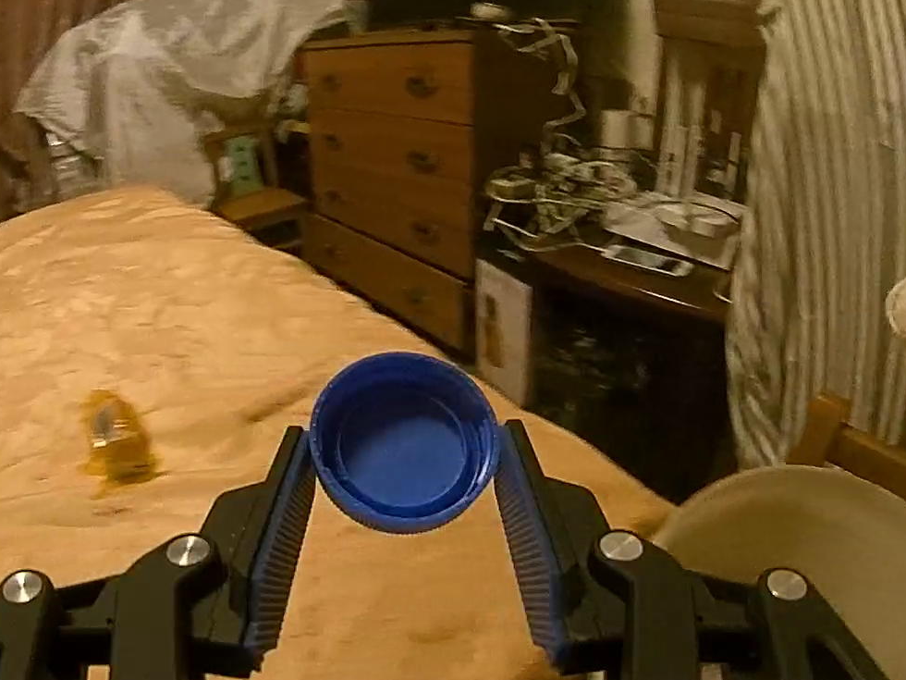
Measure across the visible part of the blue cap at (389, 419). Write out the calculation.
True size ≈ 3.9 cm
Endpoints: (354, 363), (452, 520)
Size in the image = sqrt((452 - 354)^2 + (520 - 363)^2) = 185 px
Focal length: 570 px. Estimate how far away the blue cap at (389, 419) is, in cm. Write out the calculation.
Depth = focal length * true size / size in the image = 570 * 3.9 / 185 = 12.0 cm
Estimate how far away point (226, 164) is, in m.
1.941
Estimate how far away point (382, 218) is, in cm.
162.0
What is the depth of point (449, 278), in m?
1.454
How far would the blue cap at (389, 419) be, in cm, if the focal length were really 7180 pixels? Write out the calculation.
Depth = focal length * true size / size in the image = 7180 * 3.9 / 185 = 151.4 cm
